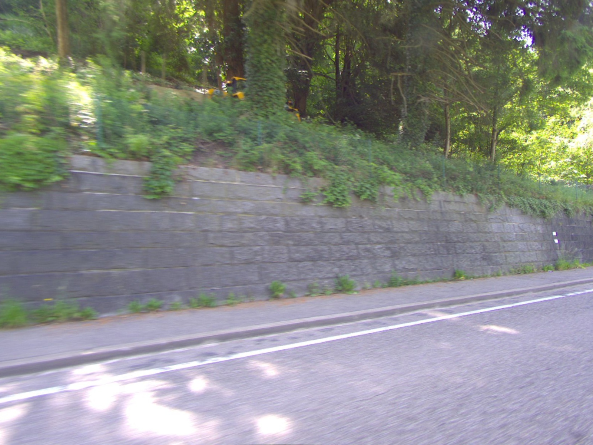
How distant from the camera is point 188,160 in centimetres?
736

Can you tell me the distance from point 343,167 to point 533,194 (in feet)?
30.0

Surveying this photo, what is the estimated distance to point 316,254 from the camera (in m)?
7.77

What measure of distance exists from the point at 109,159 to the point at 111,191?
514 millimetres

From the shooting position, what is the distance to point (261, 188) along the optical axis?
7.32m

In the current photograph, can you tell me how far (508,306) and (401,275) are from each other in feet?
7.88

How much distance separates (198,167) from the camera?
669 centimetres

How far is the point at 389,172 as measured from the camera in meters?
9.74

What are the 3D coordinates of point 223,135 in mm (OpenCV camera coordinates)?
(-1602, -1834, 7954)

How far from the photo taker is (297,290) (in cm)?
731

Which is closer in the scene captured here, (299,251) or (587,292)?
(299,251)

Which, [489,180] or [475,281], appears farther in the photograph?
[489,180]

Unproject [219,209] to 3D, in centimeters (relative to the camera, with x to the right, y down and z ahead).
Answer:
(-143, -24, 675)

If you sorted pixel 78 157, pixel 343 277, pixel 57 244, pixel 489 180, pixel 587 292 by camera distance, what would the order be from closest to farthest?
pixel 57 244
pixel 78 157
pixel 343 277
pixel 587 292
pixel 489 180

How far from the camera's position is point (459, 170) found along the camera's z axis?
12.6 meters

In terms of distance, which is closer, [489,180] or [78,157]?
[78,157]

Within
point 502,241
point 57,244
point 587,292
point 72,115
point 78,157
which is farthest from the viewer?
point 502,241

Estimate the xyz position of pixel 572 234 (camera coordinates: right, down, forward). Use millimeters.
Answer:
(11150, 457, 15238)

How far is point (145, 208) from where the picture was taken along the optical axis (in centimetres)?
602

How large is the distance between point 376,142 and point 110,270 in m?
8.43

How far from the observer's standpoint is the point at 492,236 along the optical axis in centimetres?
1179

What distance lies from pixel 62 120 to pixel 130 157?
1.37 meters

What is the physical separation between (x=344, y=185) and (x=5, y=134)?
6332 mm
